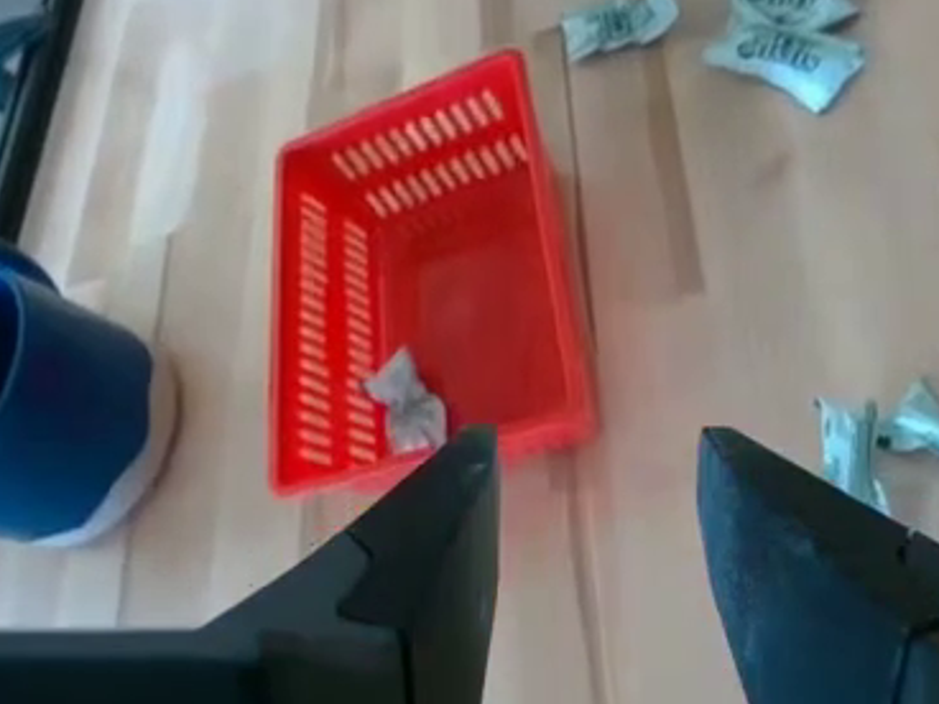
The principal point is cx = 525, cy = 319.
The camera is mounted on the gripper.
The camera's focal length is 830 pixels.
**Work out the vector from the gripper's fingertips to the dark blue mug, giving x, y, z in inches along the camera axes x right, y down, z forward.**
(-8.0, 1.0, 7.8)

